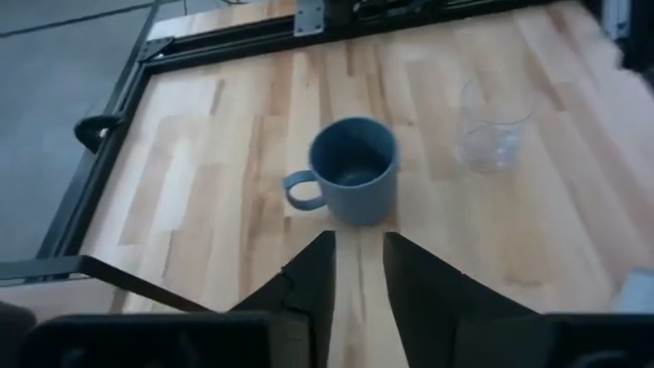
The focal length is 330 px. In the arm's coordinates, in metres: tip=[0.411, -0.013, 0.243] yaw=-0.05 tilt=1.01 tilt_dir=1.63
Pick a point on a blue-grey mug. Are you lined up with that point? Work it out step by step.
Blue-grey mug: at (353, 169)
Spot straight below the gripper: (388, 367)
Gap right in the picture ~ -0.019 m
Gap up in the picture ~ 0.204 m
Picture right, in the arm's axes = (cos(yaw), sin(yaw)) = (cos(-0.05), sin(-0.05)) = (0.999, -0.050)
Picture up, in the arm's axes = (-sin(yaw), cos(yaw)) = (0.050, 0.999)
Move = gap right * picture right + gap up * picture up = -0.019 * (0.999, -0.050) + 0.204 * (0.050, 0.999) = (-0.009, 0.205) m
New position = tip + move = (0.411, -0.013) + (-0.009, 0.205) = (0.402, 0.192) m
Distance to move = sqrt((-0.009)**2 + 0.205**2) = 0.205 m
Lined up (within 0.02 m)? 0.205 >= 0.02, so no
